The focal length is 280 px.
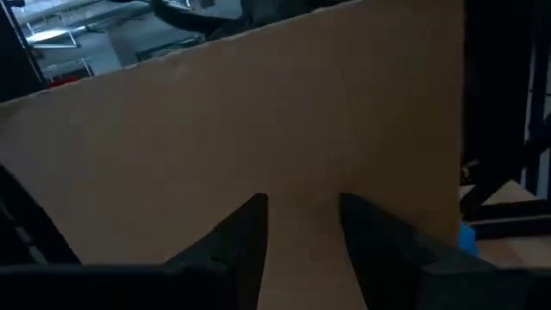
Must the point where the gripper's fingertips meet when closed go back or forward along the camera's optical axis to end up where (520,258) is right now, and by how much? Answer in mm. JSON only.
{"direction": "forward", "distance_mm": 335}

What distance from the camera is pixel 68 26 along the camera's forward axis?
2869 millimetres

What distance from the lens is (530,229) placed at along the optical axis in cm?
48.6

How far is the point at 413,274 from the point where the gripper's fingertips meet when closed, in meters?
0.054

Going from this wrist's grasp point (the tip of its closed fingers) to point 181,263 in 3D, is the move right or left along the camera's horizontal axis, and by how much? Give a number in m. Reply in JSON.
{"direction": "left", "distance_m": 0.029}

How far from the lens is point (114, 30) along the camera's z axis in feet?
9.691

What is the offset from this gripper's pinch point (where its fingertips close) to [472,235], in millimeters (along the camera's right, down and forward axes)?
(300, 104, 330)

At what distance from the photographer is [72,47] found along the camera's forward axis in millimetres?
2889

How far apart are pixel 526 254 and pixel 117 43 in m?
3.570

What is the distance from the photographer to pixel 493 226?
51.0cm

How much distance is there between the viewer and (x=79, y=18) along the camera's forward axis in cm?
285.4

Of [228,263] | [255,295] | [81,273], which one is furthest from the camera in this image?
[255,295]

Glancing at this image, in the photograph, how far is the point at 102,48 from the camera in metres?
2.966

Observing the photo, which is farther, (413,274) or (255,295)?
(255,295)

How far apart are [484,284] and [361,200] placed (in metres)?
0.055

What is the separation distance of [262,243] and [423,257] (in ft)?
0.151

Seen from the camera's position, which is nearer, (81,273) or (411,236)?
(81,273)

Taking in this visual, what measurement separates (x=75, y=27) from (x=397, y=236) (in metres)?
3.807

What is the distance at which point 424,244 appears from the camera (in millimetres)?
65

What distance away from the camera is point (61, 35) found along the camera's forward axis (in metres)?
2.856

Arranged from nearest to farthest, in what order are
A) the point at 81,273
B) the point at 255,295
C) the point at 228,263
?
1. the point at 81,273
2. the point at 228,263
3. the point at 255,295

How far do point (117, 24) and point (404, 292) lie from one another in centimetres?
367.7

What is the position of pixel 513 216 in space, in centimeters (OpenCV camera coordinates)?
(44.3, 11.0, 51.8)

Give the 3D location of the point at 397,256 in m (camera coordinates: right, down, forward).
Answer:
(0.028, 0.023, 0.066)

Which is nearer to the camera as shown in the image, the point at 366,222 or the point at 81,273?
the point at 81,273

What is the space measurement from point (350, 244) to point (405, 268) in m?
0.032

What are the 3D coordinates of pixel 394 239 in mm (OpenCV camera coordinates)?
(29, 20, 69)
